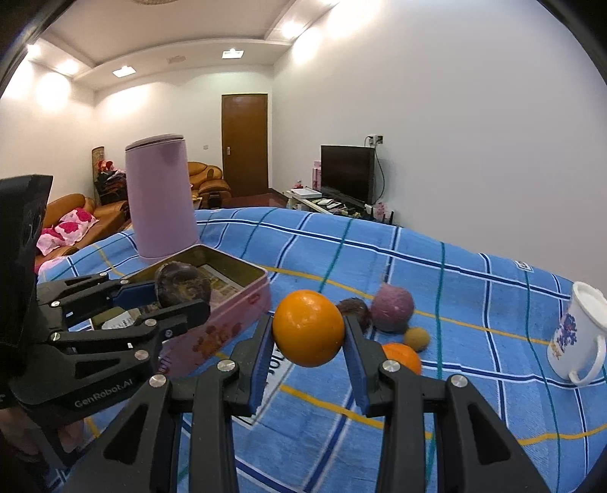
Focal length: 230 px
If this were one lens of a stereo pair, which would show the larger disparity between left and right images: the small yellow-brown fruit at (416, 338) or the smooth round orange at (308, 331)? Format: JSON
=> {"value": "the smooth round orange"}
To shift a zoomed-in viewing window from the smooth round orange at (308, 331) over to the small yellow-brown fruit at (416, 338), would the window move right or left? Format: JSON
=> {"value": "right"}
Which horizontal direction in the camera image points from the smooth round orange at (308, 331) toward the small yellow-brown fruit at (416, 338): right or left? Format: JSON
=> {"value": "right"}
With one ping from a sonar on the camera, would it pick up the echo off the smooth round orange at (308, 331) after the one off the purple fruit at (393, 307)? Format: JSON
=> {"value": "no"}
